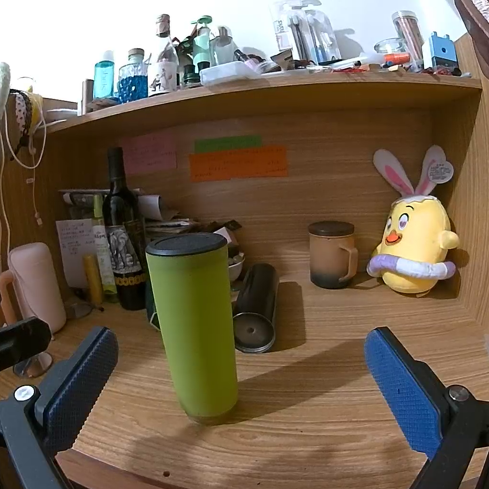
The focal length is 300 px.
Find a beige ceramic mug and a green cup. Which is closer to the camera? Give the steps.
Beige ceramic mug: at (334, 256), depth ~ 51.4 cm
Green cup: at (188, 265), depth ~ 20.8 cm
Comparison: 20.8 < 51.4
Closer: green cup
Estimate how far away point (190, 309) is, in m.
0.22
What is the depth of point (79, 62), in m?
0.60
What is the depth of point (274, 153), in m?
0.58
